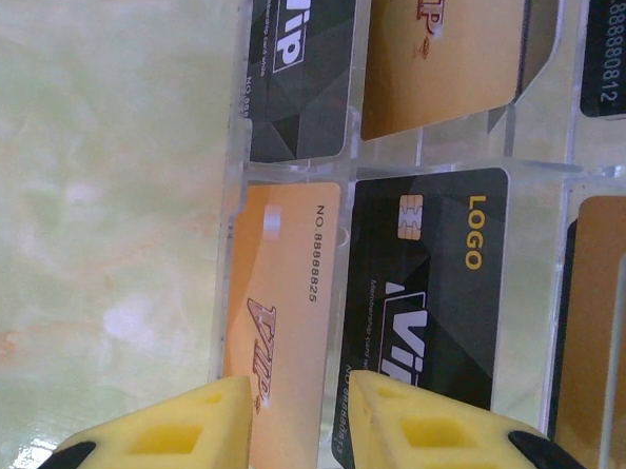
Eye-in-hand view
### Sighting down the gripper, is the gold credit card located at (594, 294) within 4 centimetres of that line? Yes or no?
no

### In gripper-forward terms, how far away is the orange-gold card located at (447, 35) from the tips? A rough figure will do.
4 centimetres.

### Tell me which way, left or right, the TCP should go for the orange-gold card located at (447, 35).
My answer: right.

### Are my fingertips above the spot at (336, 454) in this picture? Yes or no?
Yes.

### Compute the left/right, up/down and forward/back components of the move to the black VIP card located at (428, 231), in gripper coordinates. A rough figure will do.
Using the gripper's own axes, the move from the fingertips to the black VIP card located at (428, 231) is 3 centimetres to the right, 3 centimetres up and 2 centimetres forward.

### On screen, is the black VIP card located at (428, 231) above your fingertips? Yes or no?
Yes.

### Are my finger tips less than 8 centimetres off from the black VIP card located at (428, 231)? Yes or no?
yes

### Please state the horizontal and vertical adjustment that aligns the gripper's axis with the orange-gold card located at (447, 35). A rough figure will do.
The gripper should go 3 centimetres to the right and 7 centimetres up.

